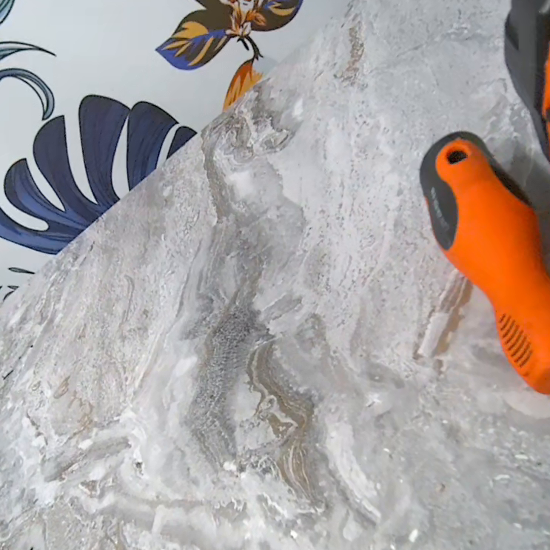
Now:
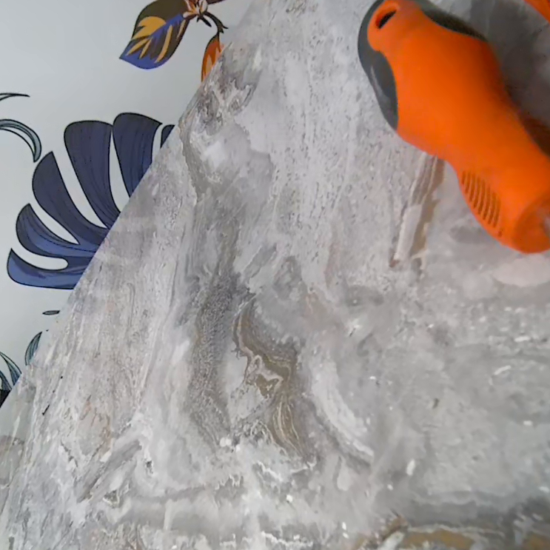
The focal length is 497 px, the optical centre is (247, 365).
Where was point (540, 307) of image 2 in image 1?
[538, 436]
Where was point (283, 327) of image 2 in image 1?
[301, 377]
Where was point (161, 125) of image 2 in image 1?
[177, 125]
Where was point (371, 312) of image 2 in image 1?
[391, 392]
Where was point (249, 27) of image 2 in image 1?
[292, 72]
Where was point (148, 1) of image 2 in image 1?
[197, 7]
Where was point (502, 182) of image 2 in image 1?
[539, 339]
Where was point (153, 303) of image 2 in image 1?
[156, 306]
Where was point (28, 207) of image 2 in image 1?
[23, 162]
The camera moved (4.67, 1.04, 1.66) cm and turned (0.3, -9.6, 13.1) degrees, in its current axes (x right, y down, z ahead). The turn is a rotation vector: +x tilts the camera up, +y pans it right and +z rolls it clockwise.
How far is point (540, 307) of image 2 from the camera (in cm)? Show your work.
In image 1: (538, 436)
Lens distortion: small
Without the rotation = (538, 436) rotated by (-0.3, 9.6, -13.1) degrees = (673, 361)
Shift in x = 673 - 540 = 133 px
Pixels from centre = 673 - 247 = 426 px
Depth = (focal length · move right - pixels from centre · move ahead) / shift = (497 · 4.67 - 426 · 1.66) / 133 = (2320.99 - 707.16) / 133 = 1613.83 / 133 = 12.1 cm
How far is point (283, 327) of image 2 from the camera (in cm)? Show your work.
In image 1: (301, 377)
Lens distortion: small
Without the rotation = (301, 377) rotated by (-0.3, 9.6, -13.1) degrees = (389, 357)
Shift in x = 389 - 283 = 106 px
Pixels from centre = 389 - 247 = 142 px
Depth = (focal length · move right - pixels from centre · move ahead) / shift = (497 · 4.67 - 142 · 1.66) / 106 = (2320.99 - 235.72) / 106 = 2085.27 / 106 = 19.7 cm
